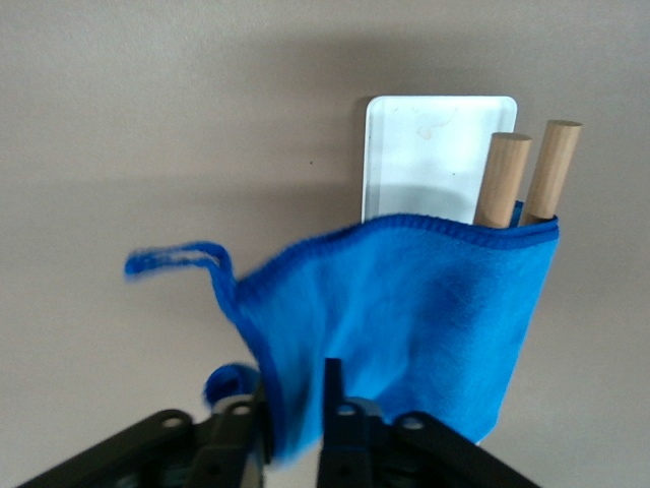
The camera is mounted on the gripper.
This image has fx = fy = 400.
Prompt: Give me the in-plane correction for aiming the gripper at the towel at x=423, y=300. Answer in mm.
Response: 56 millimeters to the right, then 35 millimeters up

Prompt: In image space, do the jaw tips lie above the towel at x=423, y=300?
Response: no

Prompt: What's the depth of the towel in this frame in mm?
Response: approx. 191 millimeters

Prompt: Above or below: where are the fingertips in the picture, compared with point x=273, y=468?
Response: above

